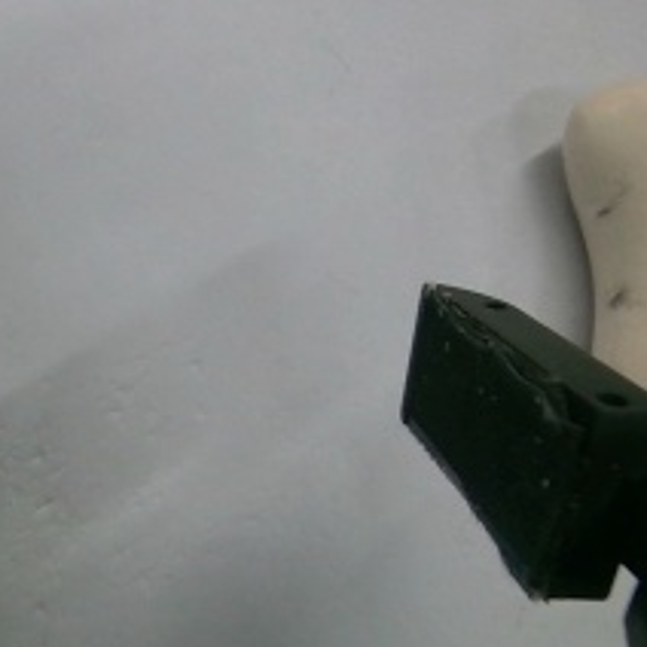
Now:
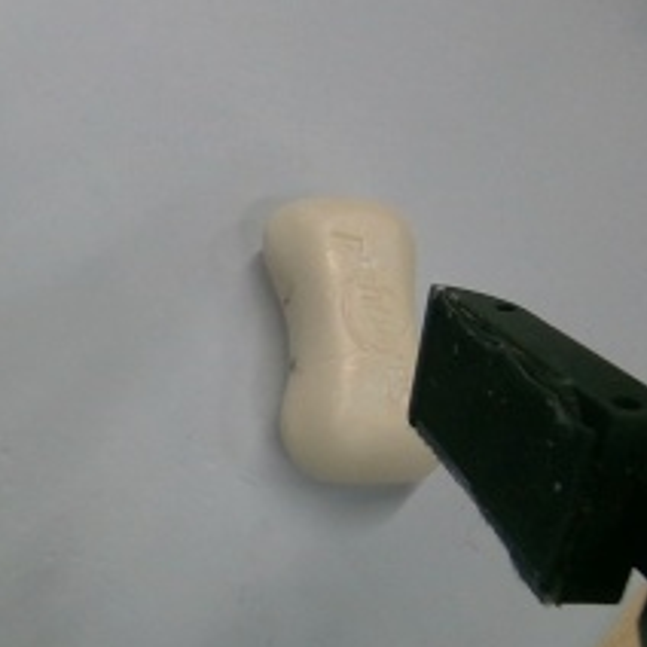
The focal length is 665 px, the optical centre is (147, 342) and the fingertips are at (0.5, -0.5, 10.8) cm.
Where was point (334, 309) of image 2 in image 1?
out of view
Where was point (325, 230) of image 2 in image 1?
out of view
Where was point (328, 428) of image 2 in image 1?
out of view
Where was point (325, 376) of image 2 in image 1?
out of view
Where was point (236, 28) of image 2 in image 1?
out of view
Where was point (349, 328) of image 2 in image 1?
out of view
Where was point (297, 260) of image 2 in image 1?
[637, 153]
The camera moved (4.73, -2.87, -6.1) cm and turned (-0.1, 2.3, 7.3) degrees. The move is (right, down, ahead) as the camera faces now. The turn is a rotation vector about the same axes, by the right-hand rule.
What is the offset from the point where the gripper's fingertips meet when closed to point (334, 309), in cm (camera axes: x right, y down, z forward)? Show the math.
In image 1: out of view, so can't triangulate
Depth ≈ 19.8 cm
Right of the camera = (x - centre x) × depth / focal length = (334 - 147) × 19.8 / 665 = 5.6 cm
Down from the camera = (y - centre y) × depth / focal length = (309 - 342) × 19.8 / 665 = -1.0 cm
Offset = (right, down, depth) - fingertips = (5.6, -1.0, 19.8) - (0.5, -0.5, 10.8) = (5.1, -0.5, 9.0) cm
Between the fingers? no
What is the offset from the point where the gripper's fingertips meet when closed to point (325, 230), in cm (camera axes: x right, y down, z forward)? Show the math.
In image 1: out of view, so can't triangulate
Depth ≈ 20.7 cm
Right of the camera = (x - centre x) × depth / focal length = (325 - 147) × 20.7 / 665 = 5.5 cm
Down from the camera = (y - centre y) × depth / focal length = (230 - 342) × 20.7 / 665 = -3.5 cm
Offset = (right, down, depth) - fingertips = (5.5, -3.5, 20.7) - (0.5, -0.5, 10.8) = (5.0, -3.0, 9.9) cm
Between the fingers? no
